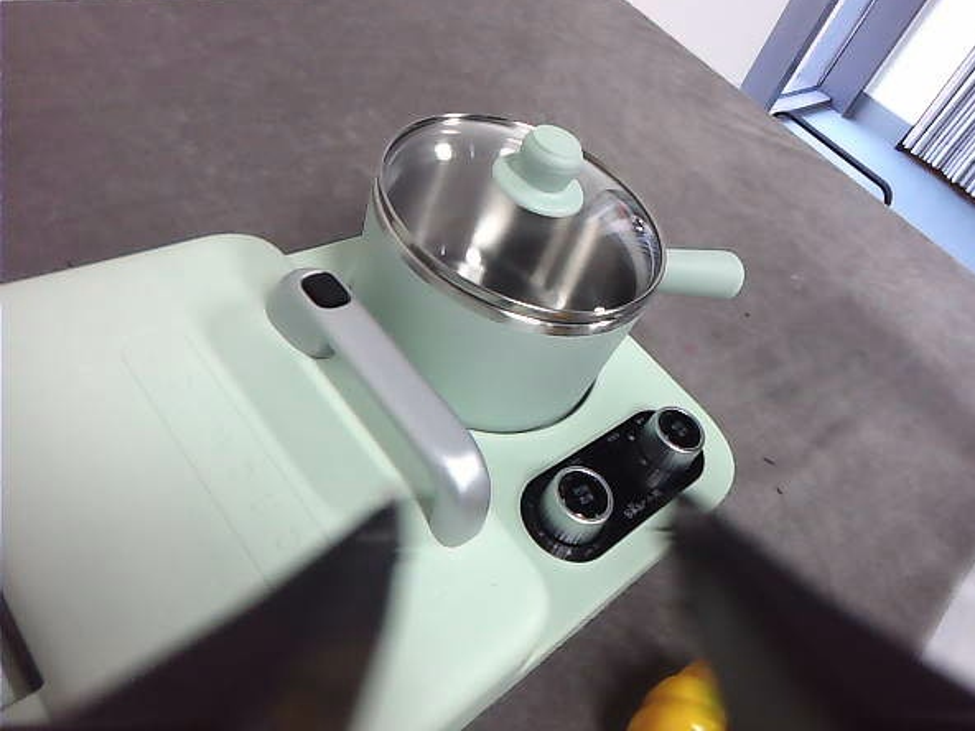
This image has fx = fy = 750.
**From the gripper's perspective, how far above or below its aim is the lid at <550, 170>?**
20 millimetres up

**Tell me the sideways distance I'd have to cover to line up with the lid at <550, 170>.**
4 millimetres to the right

**How far is it, along the gripper's heading, from the fingertips to the lid at <550, 170>?**
263 millimetres

